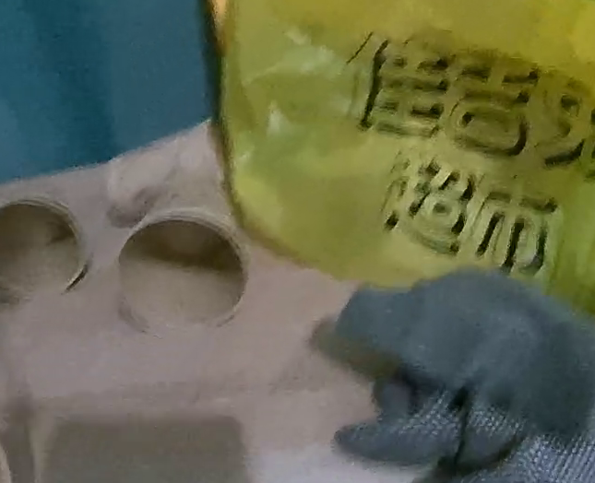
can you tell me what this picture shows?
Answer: a yellow plastic bag with dark chinese characters sits on a pale surface beside two circular openings, with a grey textured gripper or glove-like thing in the lower right and something teal behind.
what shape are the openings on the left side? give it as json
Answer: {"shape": "round"}
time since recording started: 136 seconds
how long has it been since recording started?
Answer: 136 seconds
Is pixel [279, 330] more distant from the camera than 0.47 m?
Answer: no
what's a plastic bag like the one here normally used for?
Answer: it's normally used for carrying shopping or other items.
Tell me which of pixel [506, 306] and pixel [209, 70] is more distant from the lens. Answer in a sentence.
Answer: Of pixel [506, 306] and pixel [209, 70], the more distant from the viewpoint is pixel [209, 70].
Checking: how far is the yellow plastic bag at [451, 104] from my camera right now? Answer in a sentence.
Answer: The camera is separated from the yellow plastic bag at [451, 104] by 0.312 m.
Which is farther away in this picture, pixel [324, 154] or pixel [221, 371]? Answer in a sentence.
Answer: For pixel [324, 154] versus pixel [221, 371], the deeper object is pixel [324, 154].
